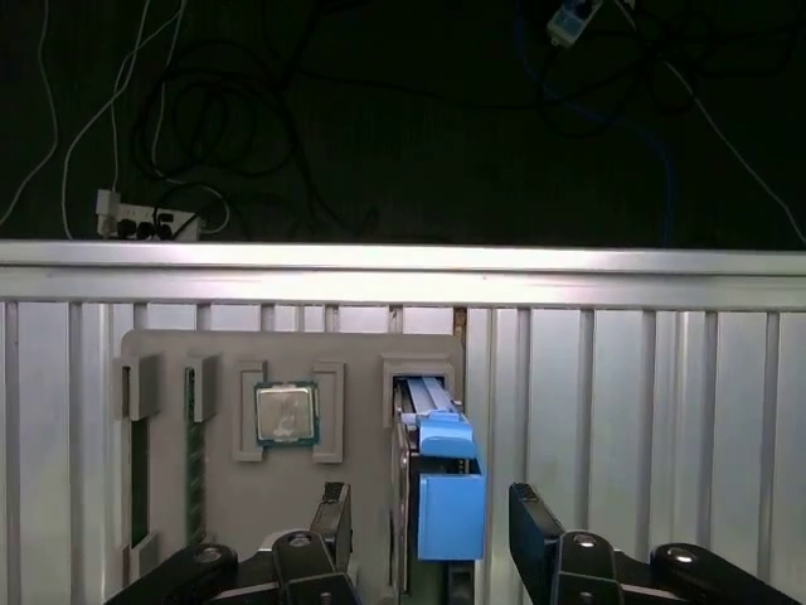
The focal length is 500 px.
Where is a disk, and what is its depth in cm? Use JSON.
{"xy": [450, 511], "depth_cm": 15.2}
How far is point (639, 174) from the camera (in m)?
1.149
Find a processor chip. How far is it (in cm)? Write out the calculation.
Position in the image: (286, 414)
Edge pixels: (256, 415), (317, 413)
Size in the image = √((317 - 256)² + (415 - 413)²) = 61 px
Real size ≈ 3.5 cm
Depth = focal length × real size / size in the image = 500 × 3.5 / 61 = 28.7 cm
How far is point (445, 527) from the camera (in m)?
0.152
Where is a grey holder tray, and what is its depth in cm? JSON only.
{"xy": [178, 359], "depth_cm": 29.9}
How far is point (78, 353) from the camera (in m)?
0.309
